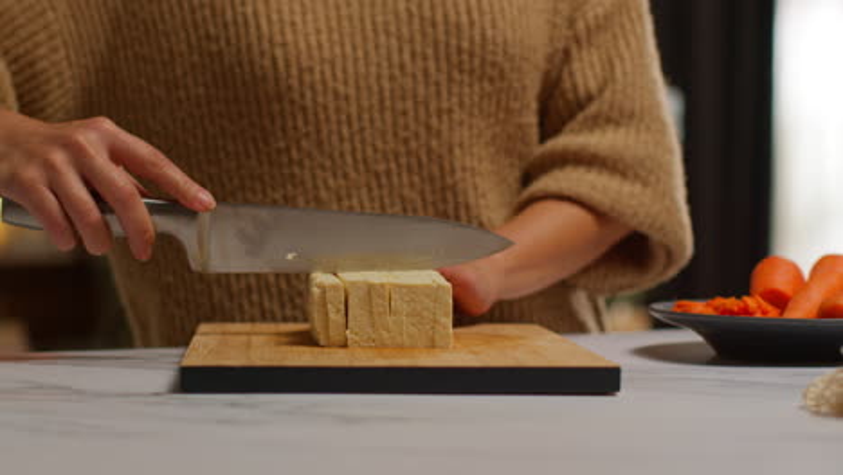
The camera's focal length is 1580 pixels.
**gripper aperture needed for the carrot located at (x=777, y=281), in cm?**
4.1 centimeters

